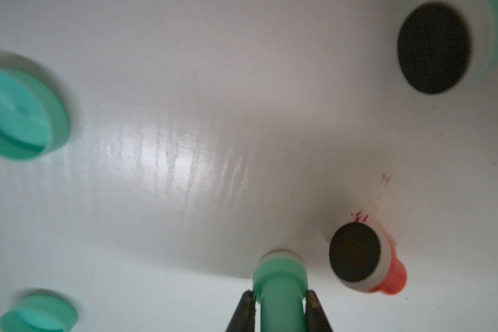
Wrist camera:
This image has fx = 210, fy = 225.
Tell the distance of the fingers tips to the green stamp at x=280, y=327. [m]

Approximately 0.021 meters

